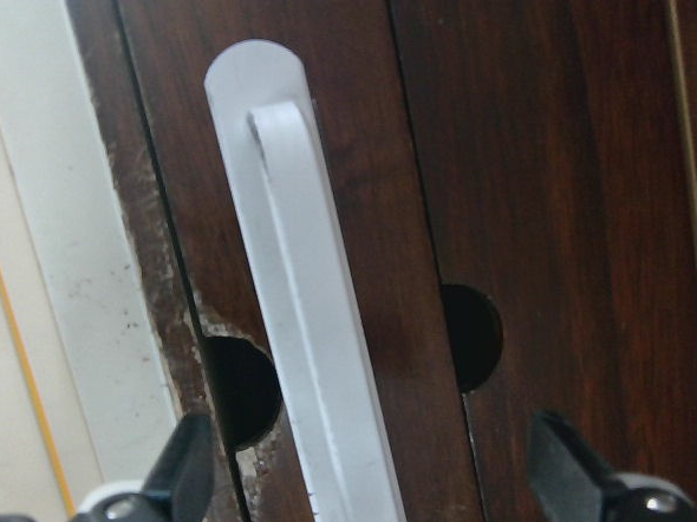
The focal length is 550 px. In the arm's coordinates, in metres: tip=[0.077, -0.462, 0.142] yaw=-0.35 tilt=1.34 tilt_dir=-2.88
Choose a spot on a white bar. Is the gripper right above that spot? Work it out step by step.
White bar: pixel (256, 89)
Where the gripper would land: (372, 414)
Error right in the image ≈ -0.075 m
Error up in the image ≈ 0.065 m
Image right, in the arm's axes = (cos(yaw), sin(yaw)) = (cos(-0.35), sin(-0.35)) = (0.939, -0.343)
Image up, in the arm's axes = (-sin(yaw), cos(yaw)) = (0.343, 0.939)
Move = error right × image right + error up × image up = -0.075 × (0.939, -0.343) + 0.065 × (0.343, 0.939) = (-0.048, 0.087) m
New position = tip + move = (0.077, -0.462) + (-0.048, 0.087) = (0.029, -0.375) m
Distance to move = √((-0.048)² + 0.087²) = 0.099 m
Lined up (within 0.02 m)? 0.099 ≥ 0.02, so no
